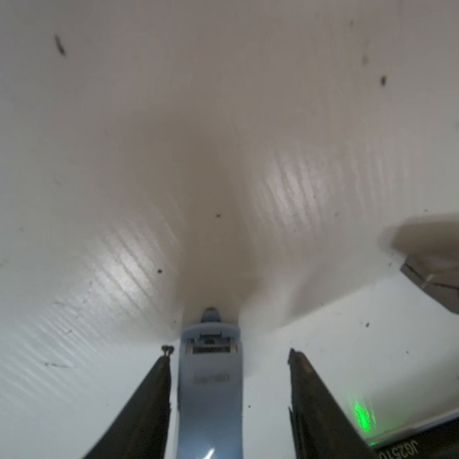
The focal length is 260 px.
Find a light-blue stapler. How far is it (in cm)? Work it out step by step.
Location: (210, 378)
Edge pixels: (177, 383), (242, 383)
Apparent size = 242 − 177 = 65 px
Real size ≈ 2.2 cm
Depth = focal length × real size ÷ apparent size = 260 × 2.2 ÷ 65 = 8.8 cm
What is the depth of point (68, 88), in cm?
6.7
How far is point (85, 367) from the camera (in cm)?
10.9
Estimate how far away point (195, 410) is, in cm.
8.5
